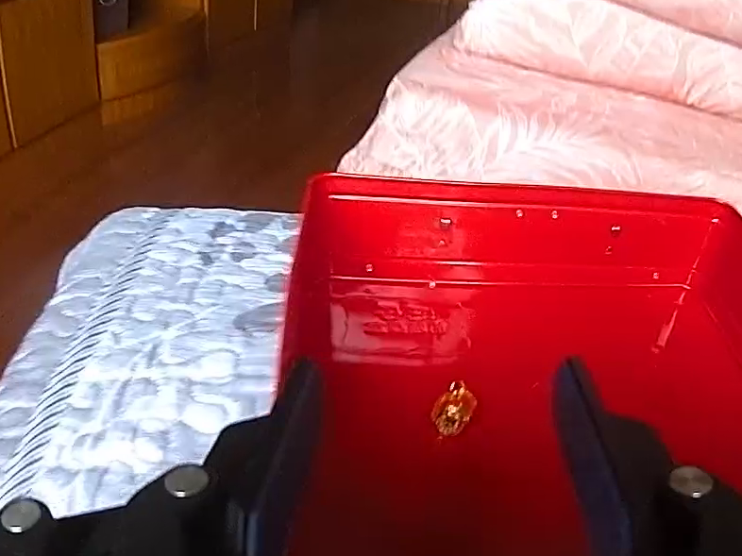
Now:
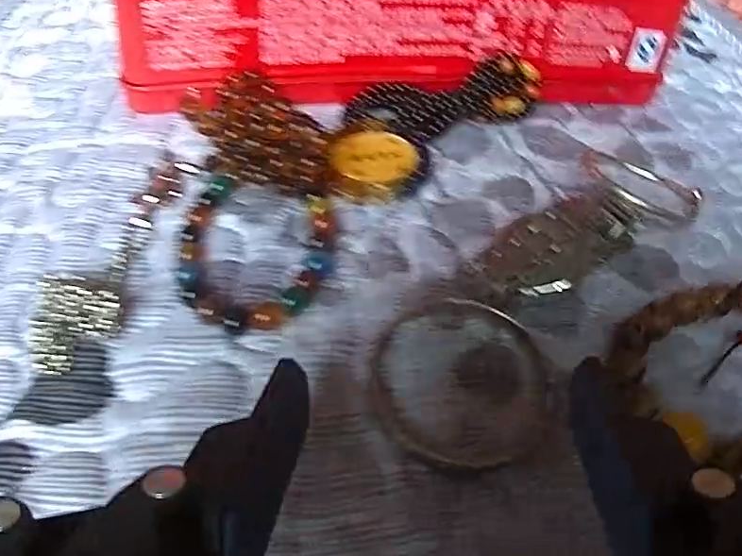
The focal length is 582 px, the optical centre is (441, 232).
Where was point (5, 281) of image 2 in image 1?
out of view
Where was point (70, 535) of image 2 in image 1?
on the gripper
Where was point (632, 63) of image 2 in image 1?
out of view
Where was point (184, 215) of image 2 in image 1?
out of view
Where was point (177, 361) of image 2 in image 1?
out of view
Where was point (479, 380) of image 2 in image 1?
out of view
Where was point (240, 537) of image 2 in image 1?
on the gripper
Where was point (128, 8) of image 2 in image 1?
out of view
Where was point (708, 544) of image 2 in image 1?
on the gripper
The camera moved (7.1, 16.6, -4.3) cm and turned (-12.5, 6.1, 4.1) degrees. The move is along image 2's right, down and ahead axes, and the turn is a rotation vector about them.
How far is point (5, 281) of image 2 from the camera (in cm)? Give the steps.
Same point in image 1: out of view, so can't triangulate
Depth by eye ≈ 14.0 cm
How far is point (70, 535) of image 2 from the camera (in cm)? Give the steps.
Same point in image 1: it moves with the camera, so can't triangulate
Depth by eye ≈ 6.2 cm
